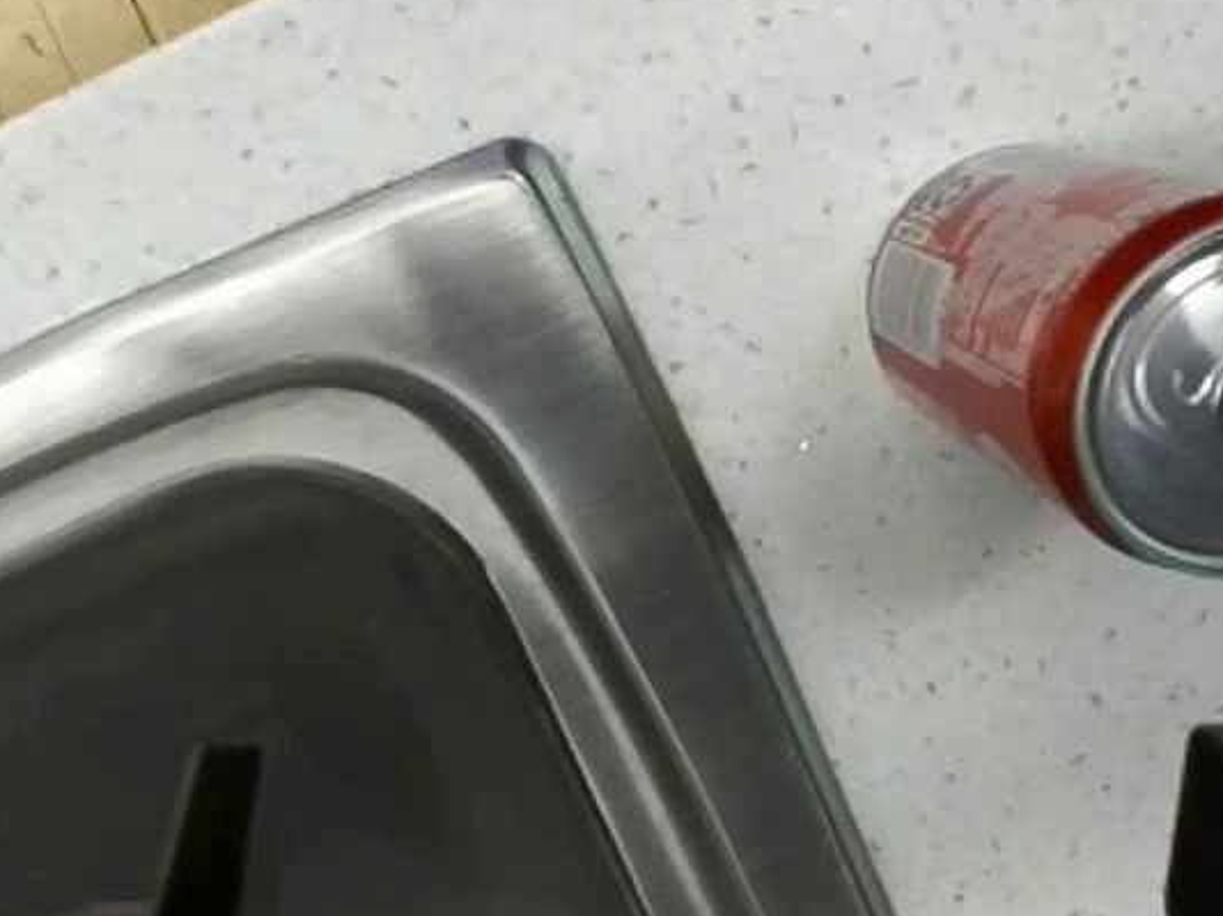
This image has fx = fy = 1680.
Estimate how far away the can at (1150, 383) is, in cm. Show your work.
Real size ~ 5.4 cm
Edges: (1122, 547), (1187, 179)
Size in the image = sqrt((1187 - 1122)**2 + (547 - 179)**2) = 374 px
Distance from the camera = focal length * real size / size in the image = 1680 * 5.4 / 374 = 24.3 cm
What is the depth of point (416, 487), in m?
0.352
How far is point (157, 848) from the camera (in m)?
0.520
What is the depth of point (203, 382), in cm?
33.8
